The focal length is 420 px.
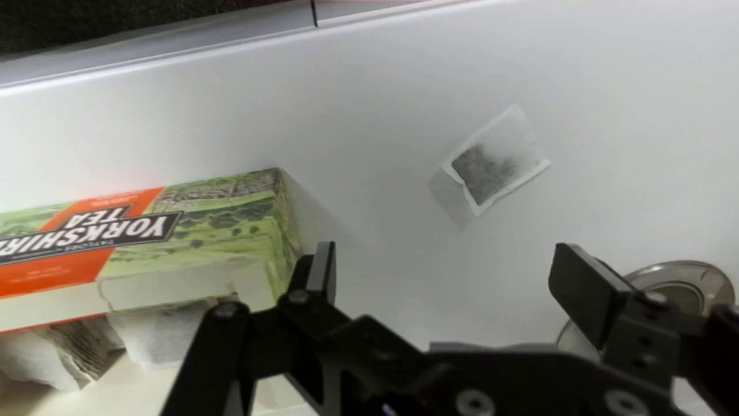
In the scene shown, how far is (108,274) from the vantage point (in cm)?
22.2

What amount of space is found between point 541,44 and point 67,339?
16.50 inches

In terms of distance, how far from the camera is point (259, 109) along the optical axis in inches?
12.42

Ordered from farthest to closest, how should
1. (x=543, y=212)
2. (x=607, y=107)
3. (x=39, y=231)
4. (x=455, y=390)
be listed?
(x=543, y=212), (x=607, y=107), (x=39, y=231), (x=455, y=390)

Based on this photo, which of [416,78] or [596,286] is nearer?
[596,286]

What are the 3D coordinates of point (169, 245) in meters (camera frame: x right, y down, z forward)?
(-0.115, 0.020, 0.244)

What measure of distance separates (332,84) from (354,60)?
23 mm

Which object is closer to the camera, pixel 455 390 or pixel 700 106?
pixel 455 390

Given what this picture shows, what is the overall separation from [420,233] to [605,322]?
26.3 cm

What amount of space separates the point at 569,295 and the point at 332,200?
9.32 inches

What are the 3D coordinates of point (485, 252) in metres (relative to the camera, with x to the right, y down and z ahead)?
(0.114, 0.041, 0.414)

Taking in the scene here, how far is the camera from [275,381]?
26.8 cm

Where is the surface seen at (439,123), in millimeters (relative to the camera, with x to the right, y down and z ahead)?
(56, -70, 340)

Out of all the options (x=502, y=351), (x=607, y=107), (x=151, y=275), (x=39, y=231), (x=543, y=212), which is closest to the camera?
(x=502, y=351)

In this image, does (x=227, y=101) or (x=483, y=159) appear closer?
(x=227, y=101)

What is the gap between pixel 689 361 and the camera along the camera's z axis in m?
0.12

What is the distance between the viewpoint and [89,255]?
244 mm

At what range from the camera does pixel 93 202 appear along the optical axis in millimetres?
322

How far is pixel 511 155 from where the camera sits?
0.36 metres

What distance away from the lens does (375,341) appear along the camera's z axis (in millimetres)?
92

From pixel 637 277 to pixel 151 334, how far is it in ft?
1.56

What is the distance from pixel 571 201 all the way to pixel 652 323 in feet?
1.06

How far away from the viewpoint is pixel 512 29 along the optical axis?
312mm
